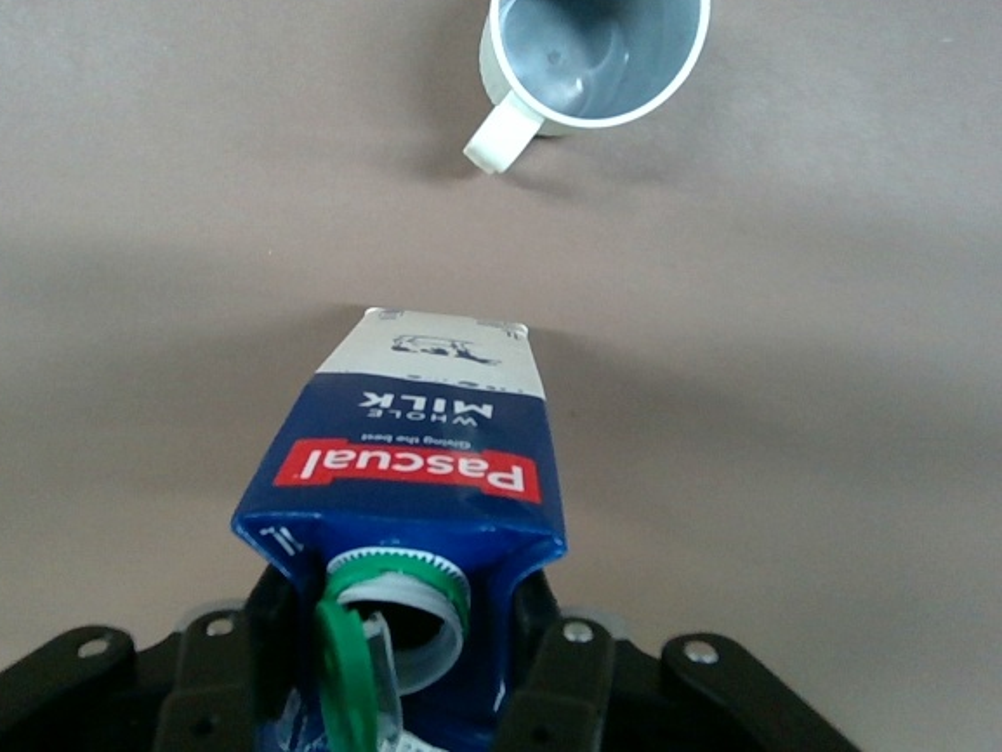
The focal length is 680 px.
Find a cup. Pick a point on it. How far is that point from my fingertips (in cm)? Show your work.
Where the fingertips would meet: pixel (409, 597), depth: about 16.4 cm
Cup: pixel (598, 9), depth: about 33.3 cm
Forward = object depth - fingertip depth = 33.3 - 16.4 = 16.9 cm
Right of the fingertips: about 8.3 cm
Down from the fingertips: about -22.8 cm
Straight-line distance = sqrt(forward^2 + right^2 + down^2) = sqrt(16.9^2 + 8.3^2 + (-22.8)^2) = 29.6 cm
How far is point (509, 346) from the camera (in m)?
0.281
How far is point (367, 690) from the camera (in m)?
0.116
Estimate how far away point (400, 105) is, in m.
0.343
